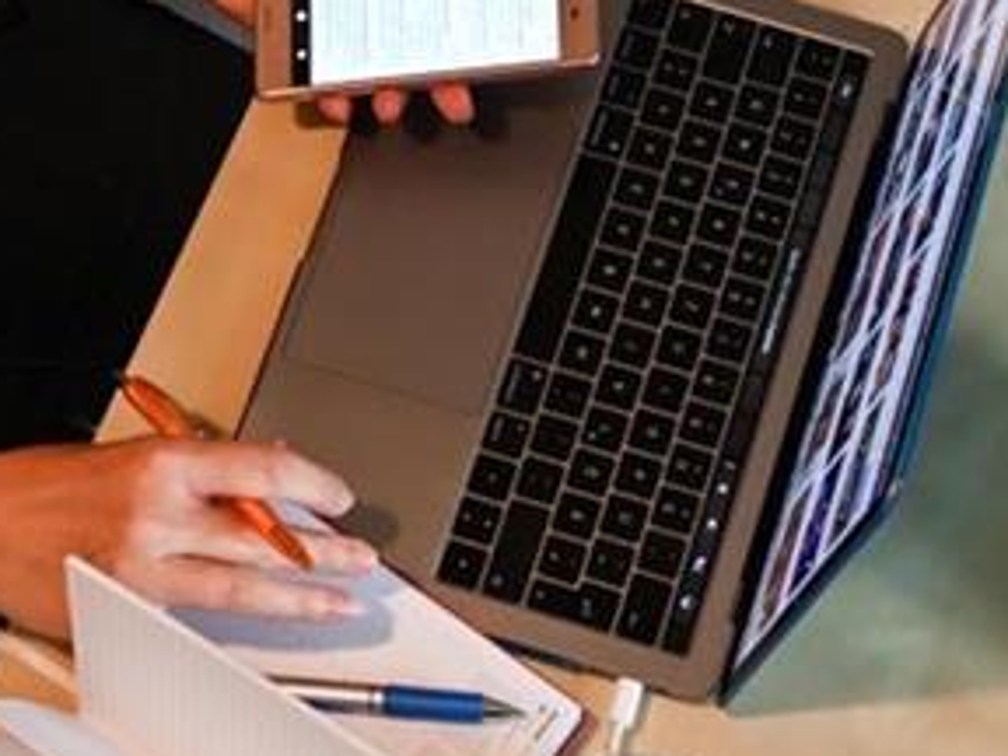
Question: Looking at this picture, how long is the laptop keyboard?
1: 1.57 metres
2: 0.48 metres
3: 0.86 metres
4: 0.26 metres
Answer: 4

